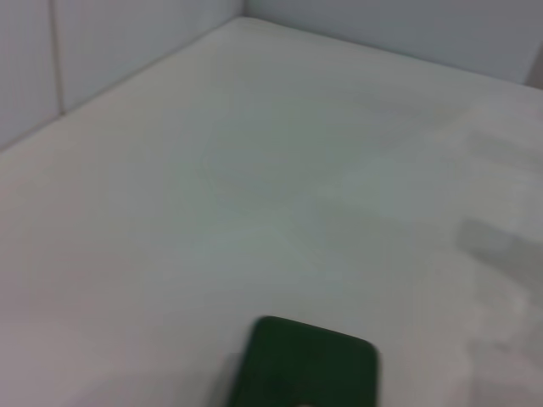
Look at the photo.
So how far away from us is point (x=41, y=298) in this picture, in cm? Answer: 34.9 cm
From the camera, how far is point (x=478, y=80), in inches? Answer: 29.6 in
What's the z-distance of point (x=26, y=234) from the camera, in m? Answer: 0.392 m
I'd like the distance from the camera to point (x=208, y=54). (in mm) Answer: 703 mm
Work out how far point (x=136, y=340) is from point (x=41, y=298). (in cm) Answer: 7.3 cm
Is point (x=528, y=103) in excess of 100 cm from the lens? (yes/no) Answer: no
